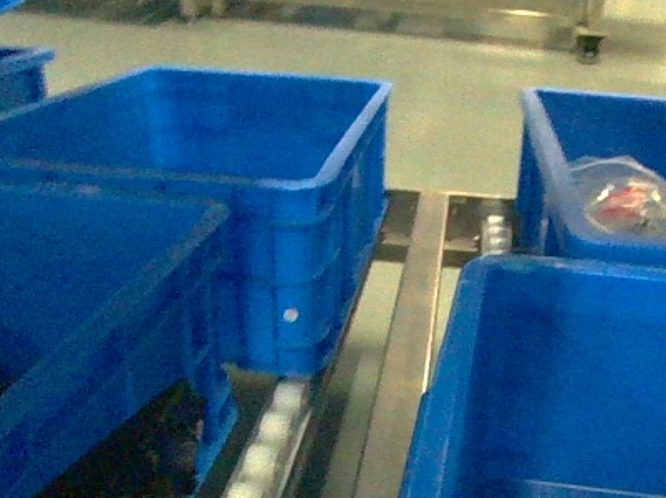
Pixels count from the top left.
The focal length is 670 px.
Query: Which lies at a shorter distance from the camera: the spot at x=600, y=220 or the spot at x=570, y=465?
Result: The spot at x=570, y=465, I think.
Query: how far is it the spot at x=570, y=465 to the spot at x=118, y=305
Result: That's roughly 290 mm.
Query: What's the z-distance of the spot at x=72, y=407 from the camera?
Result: 295 mm, roughly.
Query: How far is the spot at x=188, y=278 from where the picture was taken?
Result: 403 mm from the camera.
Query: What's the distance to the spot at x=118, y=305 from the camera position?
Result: Looks like 331 mm.
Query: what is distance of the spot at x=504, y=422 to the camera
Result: It's about 414 mm away.
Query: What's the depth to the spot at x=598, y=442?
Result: Approximately 403 mm.
